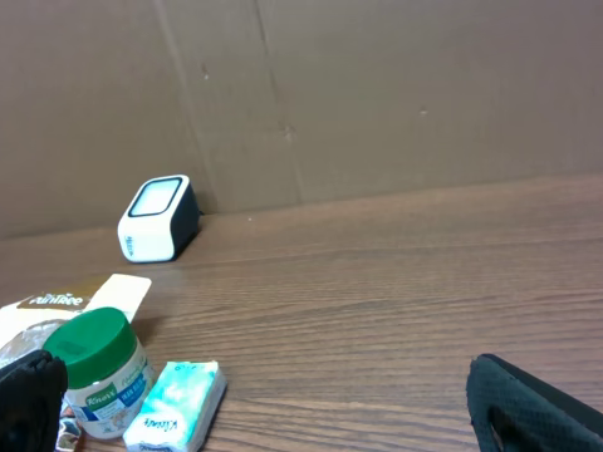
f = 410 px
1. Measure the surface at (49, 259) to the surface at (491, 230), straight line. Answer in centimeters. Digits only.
68.0
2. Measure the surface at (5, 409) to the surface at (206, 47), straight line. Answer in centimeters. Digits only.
58.5
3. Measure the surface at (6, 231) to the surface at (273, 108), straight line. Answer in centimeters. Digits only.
67.9
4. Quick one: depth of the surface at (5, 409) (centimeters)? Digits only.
7.2
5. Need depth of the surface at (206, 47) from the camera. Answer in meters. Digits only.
0.572
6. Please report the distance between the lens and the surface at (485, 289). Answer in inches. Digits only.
15.4
